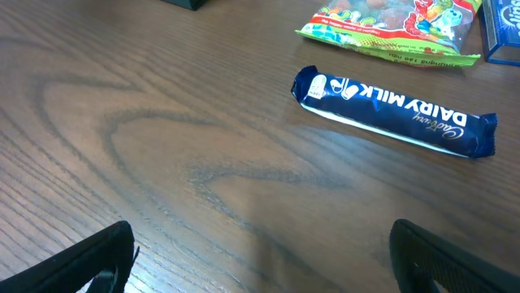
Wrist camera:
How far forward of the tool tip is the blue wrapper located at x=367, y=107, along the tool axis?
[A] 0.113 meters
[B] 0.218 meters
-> [A] 0.113 meters
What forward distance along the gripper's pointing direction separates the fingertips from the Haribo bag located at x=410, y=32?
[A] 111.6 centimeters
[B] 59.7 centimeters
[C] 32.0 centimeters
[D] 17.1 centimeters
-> [D] 17.1 centimeters
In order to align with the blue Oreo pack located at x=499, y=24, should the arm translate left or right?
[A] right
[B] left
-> [A] right
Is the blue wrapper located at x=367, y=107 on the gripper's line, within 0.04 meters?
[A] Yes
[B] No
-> [B] No
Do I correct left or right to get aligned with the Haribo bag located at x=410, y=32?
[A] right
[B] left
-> [A] right
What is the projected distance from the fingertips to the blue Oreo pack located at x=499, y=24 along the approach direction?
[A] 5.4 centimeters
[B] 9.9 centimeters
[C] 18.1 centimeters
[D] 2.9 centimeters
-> [C] 18.1 centimeters
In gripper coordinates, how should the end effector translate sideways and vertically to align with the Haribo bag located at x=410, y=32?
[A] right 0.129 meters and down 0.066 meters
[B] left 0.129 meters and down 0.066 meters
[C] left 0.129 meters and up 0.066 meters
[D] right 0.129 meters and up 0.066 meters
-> [D] right 0.129 meters and up 0.066 meters
